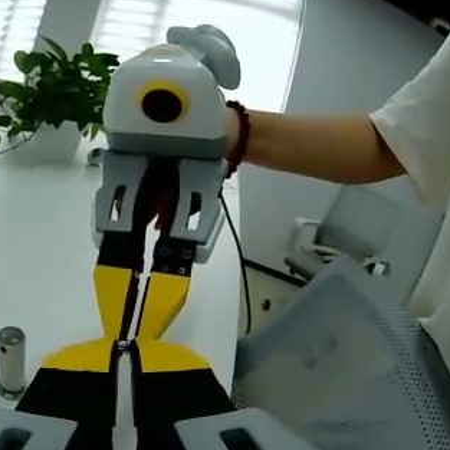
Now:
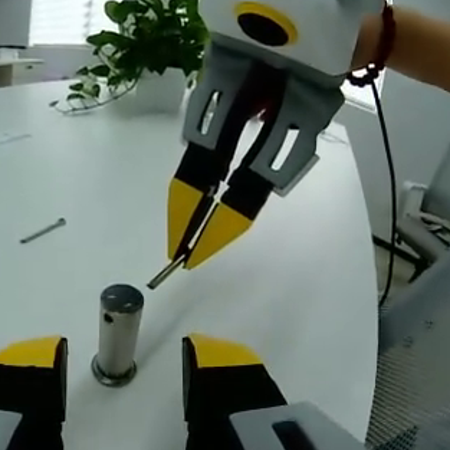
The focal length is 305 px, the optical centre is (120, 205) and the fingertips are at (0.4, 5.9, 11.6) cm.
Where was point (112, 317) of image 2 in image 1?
[6, 348]
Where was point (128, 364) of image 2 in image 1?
[21, 383]
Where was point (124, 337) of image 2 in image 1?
[15, 363]
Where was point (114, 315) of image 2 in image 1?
[7, 347]
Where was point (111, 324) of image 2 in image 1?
[6, 353]
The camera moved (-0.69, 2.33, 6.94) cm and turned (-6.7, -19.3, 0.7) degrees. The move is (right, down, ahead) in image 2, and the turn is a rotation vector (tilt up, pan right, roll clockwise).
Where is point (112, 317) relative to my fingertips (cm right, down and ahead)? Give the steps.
Match in image 1: (6, 348)
Lens distortion: too large to triangulate
Depth ≈ 12.4 cm
Right of the camera ≈ -0.3 cm
Down from the camera ≈ 4.8 cm
Offset = (right, down, depth) − fingertips = (-0.3, 4.8, 12.4) − (0.4, 5.9, 11.6) = (-0.7, -1.1, 0.8) cm
Is that point where the fingertips would close? maybe
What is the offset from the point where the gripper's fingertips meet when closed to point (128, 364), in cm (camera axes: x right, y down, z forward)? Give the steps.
Match in image 1: (21, 383)
Lens distortion: too large to triangulate
Depth ≈ 14.9 cm
Right of the camera ≈ 0.5 cm
Down from the camera ≈ 8.6 cm
Offset = (right, down, depth) − fingertips = (0.5, 8.6, 14.9) − (0.4, 5.9, 11.6) = (0.1, 2.7, 3.3) cm
Is that point where the fingertips would close? no
